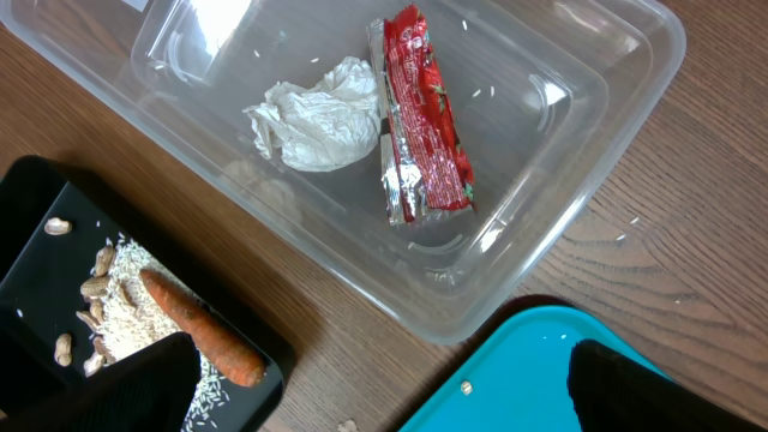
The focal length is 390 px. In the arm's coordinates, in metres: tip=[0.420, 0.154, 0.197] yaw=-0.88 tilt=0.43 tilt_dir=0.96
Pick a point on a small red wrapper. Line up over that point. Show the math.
Small red wrapper: at (430, 167)
Spot straight below the gripper: (415, 252)
Gap right in the picture ~ 0.009 m
Gap up in the picture ~ 0.058 m
Picture right, in the arm's axes = (cos(yaw), sin(yaw)) = (cos(-0.88), sin(-0.88)) = (0.637, -0.771)
Picture up, in the arm's axes = (-sin(yaw), cos(yaw)) = (0.771, 0.637)
Move = gap right * picture right + gap up * picture up = 0.009 * (0.637, -0.771) + 0.058 * (0.771, 0.637) = (0.050, 0.030) m
New position = tip + move = (0.420, 0.154) + (0.050, 0.030) = (0.470, 0.184) m
Distance to move = sqrt(0.050**2 + 0.030**2) = 0.058 m
Lined up before moving (within 0.02 m)? 0.058 >= 0.02, so no
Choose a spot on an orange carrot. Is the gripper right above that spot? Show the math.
Orange carrot: at (233, 358)
Spot straight below the gripper: (415, 252)
Gap right in the picture ~ -0.133 m
Gap up in the picture ~ -0.081 m
Picture right, in the arm's axes = (cos(yaw), sin(yaw)) = (cos(-0.88), sin(-0.88)) = (0.637, -0.771)
Picture up, in the arm's axes = (-sin(yaw), cos(yaw)) = (0.771, 0.637)
Move = gap right * picture right + gap up * picture up = -0.133 * (0.637, -0.771) + (-0.081) * (0.771, 0.637) = (-0.147, 0.051) m
New position = tip + move = (0.420, 0.154) + (-0.147, 0.051) = (0.273, 0.205) m
Distance to move = sqrt((-0.147)**2 + 0.051**2) = 0.156 m
Lined up (within 0.02 m)? 0.156 >= 0.02, so no
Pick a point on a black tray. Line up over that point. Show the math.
Black tray: at (46, 262)
Spot straight below the gripper: (415, 252)
Gap right in the picture ~ -0.319 m
Gap up in the picture ~ -0.019 m
Picture right, in the arm's axes = (cos(yaw), sin(yaw)) = (cos(-0.88), sin(-0.88)) = (0.637, -0.771)
Picture up, in the arm's axes = (-sin(yaw), cos(yaw)) = (0.771, 0.637)
Move = gap right * picture right + gap up * picture up = -0.319 * (0.637, -0.771) + (-0.019) * (0.771, 0.637) = (-0.218, 0.234) m
New position = tip + move = (0.420, 0.154) + (-0.218, 0.234) = (0.202, 0.388) m
Distance to move = sqrt((-0.218)**2 + 0.234**2) = 0.320 m
Lined up before moving (within 0.02 m)? 0.320 >= 0.02, so no
